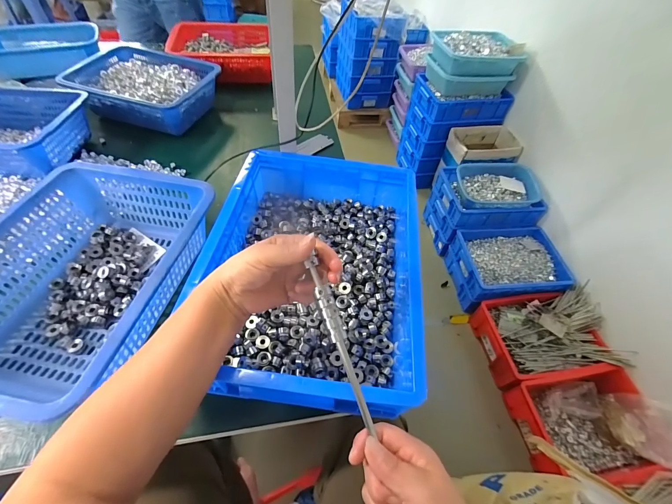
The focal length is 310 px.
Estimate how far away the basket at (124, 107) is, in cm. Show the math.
Edge pixels: (66, 70), (212, 107)
True span ≈ 38.2 cm
Apparent span = sqrt((212 - 66)^2 + (107 - 70)^2) = 151 px
Depth = focal length * true span / apparent span = 310 * 38.2 / 151 = 78.4 cm
